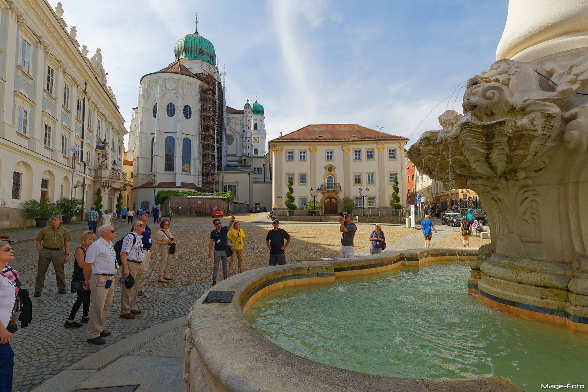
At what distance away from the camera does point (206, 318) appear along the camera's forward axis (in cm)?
275

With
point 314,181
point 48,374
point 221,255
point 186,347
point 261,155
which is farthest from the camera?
point 261,155

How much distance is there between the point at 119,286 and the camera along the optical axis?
7.53 metres

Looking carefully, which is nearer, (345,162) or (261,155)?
(345,162)

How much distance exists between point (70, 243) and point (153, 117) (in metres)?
46.2

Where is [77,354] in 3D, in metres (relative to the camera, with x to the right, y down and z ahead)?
(-2.63, 1.93, 3.81)

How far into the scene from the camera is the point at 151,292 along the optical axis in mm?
6832

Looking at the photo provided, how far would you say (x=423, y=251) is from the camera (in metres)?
8.07

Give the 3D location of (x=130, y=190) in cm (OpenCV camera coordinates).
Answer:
(-2720, -94, 5209)

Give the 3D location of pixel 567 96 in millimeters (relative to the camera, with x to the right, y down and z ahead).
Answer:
(3162, -1153, 3617)

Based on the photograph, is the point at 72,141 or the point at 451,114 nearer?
the point at 451,114

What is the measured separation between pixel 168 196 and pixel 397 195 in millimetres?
32791

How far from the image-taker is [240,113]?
7538 centimetres

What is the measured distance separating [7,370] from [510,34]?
24.3 ft

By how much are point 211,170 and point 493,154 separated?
2206 inches

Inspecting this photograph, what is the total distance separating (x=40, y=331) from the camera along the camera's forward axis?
4.50 m

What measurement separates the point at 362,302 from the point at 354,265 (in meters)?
1.78

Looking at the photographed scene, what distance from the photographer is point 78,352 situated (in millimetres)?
3859

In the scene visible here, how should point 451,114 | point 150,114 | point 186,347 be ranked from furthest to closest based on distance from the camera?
point 150,114
point 451,114
point 186,347

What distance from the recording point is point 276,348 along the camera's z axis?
83.3 inches

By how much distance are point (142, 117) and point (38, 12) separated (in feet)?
110

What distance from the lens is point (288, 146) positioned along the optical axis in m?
45.8

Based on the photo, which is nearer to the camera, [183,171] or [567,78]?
[567,78]
